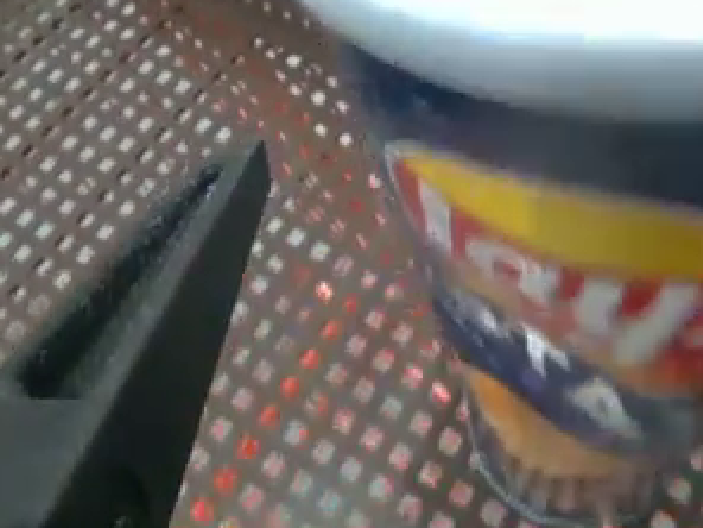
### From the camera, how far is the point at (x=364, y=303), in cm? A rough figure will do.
26 centimetres

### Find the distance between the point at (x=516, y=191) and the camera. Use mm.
60 millimetres

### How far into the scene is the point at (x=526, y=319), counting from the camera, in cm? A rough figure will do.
8 centimetres

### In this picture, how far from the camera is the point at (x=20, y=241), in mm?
302 millimetres

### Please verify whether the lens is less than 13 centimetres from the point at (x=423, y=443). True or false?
False

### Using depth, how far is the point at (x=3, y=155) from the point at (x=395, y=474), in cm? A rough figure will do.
20 centimetres

